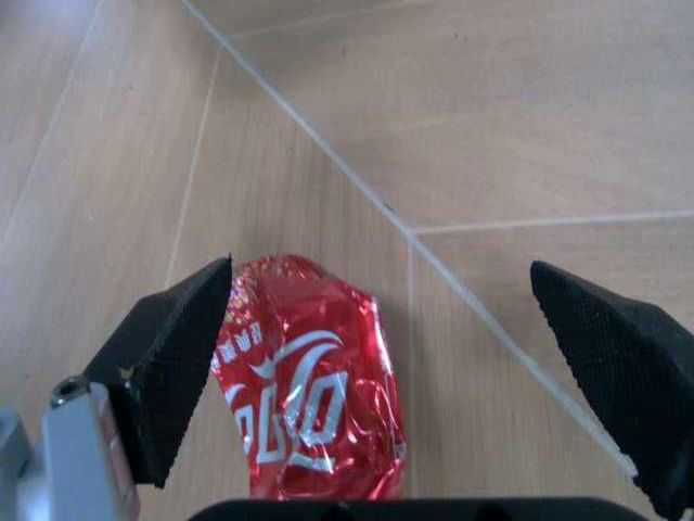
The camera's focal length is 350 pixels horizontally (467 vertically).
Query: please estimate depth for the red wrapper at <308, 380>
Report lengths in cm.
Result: About 15.5 cm.
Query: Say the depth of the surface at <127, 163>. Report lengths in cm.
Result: About 28.4 cm.
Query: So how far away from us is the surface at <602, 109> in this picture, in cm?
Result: About 20.9 cm.
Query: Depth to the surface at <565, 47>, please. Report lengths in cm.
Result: About 23.0 cm.
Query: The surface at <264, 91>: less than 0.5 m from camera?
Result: Yes.
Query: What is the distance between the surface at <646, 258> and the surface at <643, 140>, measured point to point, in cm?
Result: About 5.7 cm.
